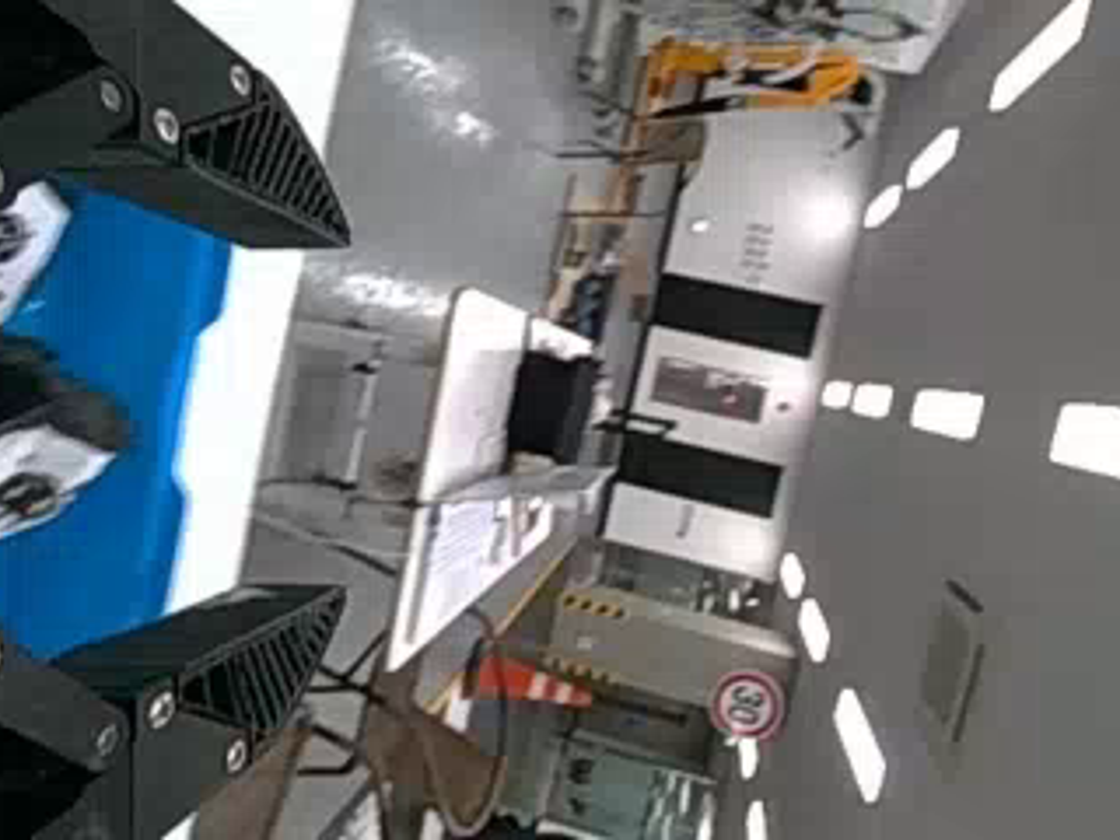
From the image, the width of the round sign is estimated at 1.6 feet.
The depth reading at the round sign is 16.6 feet.
